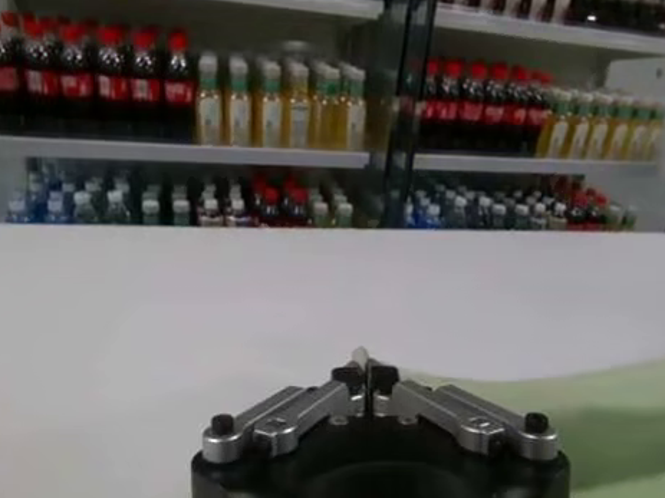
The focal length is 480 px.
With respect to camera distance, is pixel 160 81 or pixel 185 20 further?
pixel 185 20

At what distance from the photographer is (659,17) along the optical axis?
1.359 metres

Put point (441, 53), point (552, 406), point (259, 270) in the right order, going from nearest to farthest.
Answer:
point (552, 406) < point (259, 270) < point (441, 53)

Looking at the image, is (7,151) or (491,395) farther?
(7,151)

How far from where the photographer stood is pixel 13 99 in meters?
1.030

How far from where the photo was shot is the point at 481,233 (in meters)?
0.566

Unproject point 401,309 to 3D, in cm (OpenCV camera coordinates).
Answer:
(5.7, 5.0, 39.0)

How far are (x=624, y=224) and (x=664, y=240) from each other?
1.067 meters

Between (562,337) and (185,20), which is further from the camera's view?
(185,20)

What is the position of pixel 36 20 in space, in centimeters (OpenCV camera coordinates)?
(-65.8, -50.7, 105.8)

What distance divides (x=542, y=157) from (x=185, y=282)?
129.3cm

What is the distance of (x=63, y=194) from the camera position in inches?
45.68

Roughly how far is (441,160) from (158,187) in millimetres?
771

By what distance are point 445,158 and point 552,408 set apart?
1.067 m

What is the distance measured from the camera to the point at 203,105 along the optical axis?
3.690 ft

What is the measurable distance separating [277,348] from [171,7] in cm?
125.7

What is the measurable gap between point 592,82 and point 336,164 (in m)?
1.130

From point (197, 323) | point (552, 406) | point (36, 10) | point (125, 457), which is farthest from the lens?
point (36, 10)

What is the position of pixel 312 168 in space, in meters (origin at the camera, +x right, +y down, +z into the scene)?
(-0.061, -0.244, 1.456)

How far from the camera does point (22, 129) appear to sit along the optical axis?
3.467ft

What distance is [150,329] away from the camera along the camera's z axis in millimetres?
330

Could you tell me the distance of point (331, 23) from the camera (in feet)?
4.525

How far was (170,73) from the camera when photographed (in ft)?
3.561
